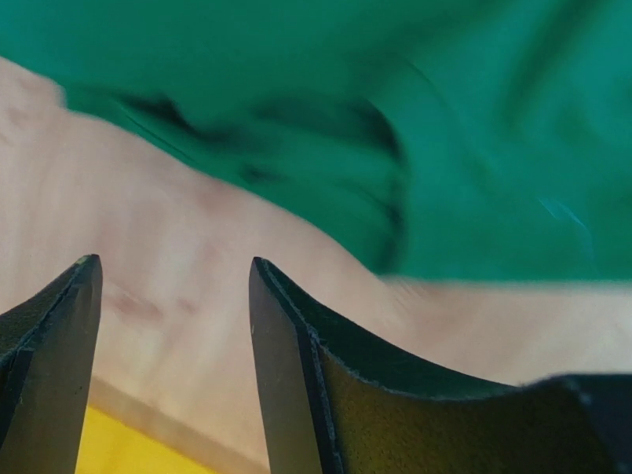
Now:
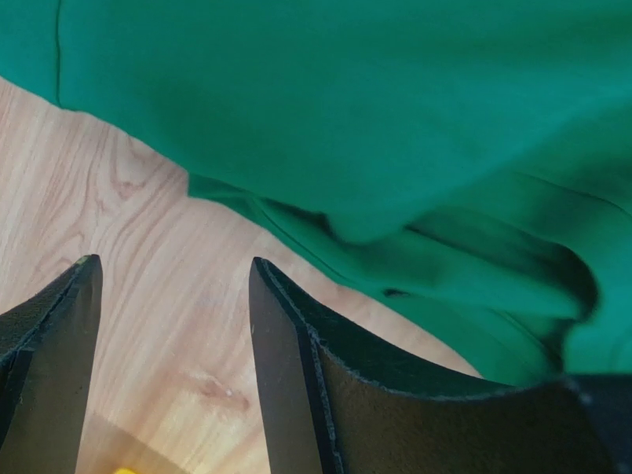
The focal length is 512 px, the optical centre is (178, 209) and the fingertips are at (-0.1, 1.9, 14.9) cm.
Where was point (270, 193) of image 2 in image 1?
[118, 86]
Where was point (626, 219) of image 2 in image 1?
[415, 74]
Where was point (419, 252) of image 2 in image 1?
[266, 134]
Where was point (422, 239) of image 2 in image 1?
[266, 122]
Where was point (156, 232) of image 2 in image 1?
[56, 157]
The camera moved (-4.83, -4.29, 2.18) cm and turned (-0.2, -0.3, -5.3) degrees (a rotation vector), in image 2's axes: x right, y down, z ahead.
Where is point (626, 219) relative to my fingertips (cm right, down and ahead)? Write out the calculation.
Same point in image 1: (415, 74)
Lens distortion: small
Without the rotation = (415, 74) rotated by (0.2, 0.3, 5.3) degrees = (430, 94)
Disparity in x = 430 - 626 = -196 px
Pixels from centre = 430 - 178 = 252 px
Depth = (focal length × move right - pixels from centre × move ahead) / disparity = (512 × (-4.83) - 252 × 2.18) / (-196) = (-2472.96 - 549.36) / (-196) = -3022.32 / (-196) = 15.4 cm
Right of the camera ≈ 13.7 cm
Down from the camera ≈ 0.3 cm
Offset = (right, down, depth) - fingertips = (13.7, 0.3, 15.4) - (-0.1, 1.9, 14.9) = (13.8, -1.6, 0.5) cm
If I closed now, would that point be between the fingertips? no
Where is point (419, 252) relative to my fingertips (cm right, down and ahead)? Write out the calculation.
Same point in image 1: (266, 134)
Lens distortion: small
Without the rotation = (266, 134) rotated by (0.2, 0.3, 5.3) degrees = (275, 141)
Disparity in x = 275 - 419 = -144 px
Pixels from centre = 275 - 178 = 97 px
Depth = (focal length × move right - pixels from centre × move ahead) / disparity = (512 × (-4.83) - 97 × 2.18) / (-144) = (-2472.96 - 211.46) / (-144) = -2684.42 / (-144) = 18.6 cm
Right of the camera = (x - centre x) × depth / focal length = (419 - 178) × 18.6 / 512 = 8.8 cm
Down from the camera = (y - centre y) × depth / focal length = (252 - 209) × 18.6 / 512 = 1.6 cm
Offset = (right, down, depth) - fingertips = (8.8, 1.6, 18.6) - (-0.1, 1.9, 14.9) = (8.9, -0.3, 3.7) cm
If I closed now, would that point be between the fingertips? no
